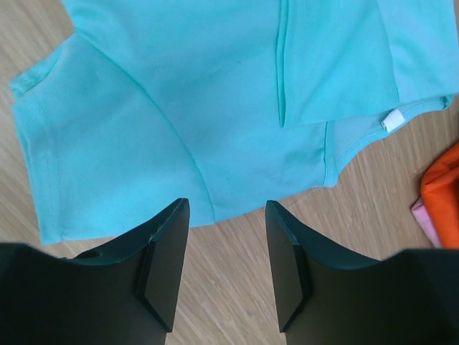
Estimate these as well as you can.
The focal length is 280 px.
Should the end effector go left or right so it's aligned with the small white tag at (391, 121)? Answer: right
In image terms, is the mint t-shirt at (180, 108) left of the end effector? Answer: Yes.
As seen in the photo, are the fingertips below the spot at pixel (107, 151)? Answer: Yes.
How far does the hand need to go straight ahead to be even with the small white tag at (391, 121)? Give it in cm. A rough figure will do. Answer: 15
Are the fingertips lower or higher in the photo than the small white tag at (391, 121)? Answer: Lower.
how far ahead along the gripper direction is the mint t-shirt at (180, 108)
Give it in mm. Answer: 105
